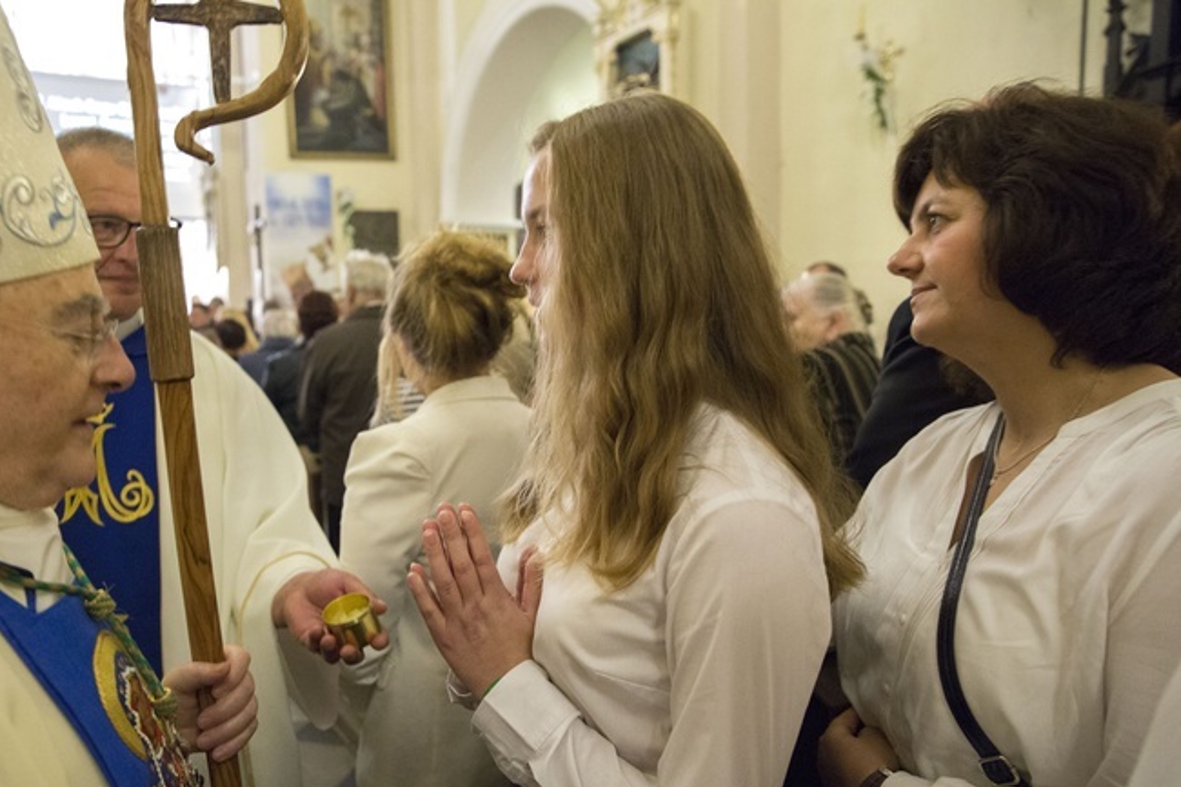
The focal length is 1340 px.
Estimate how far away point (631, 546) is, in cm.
96.6
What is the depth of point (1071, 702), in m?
0.907
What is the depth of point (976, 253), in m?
1.012
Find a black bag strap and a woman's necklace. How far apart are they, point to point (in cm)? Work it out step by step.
Black bag strap: pixel (947, 631), depth ≈ 98.0 cm
Woman's necklace: pixel (1047, 440), depth ≈ 101.1 cm
Offset across the image ≈ 16.4 cm
Depth offset = 101.1 − 98.0 = 3.1 cm
Straight-line distance = √(offset across the image² + depth offset²) = √(16.4² + 3.1²) = 16.7 cm
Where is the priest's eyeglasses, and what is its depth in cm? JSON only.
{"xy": [73, 338], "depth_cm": 88.9}
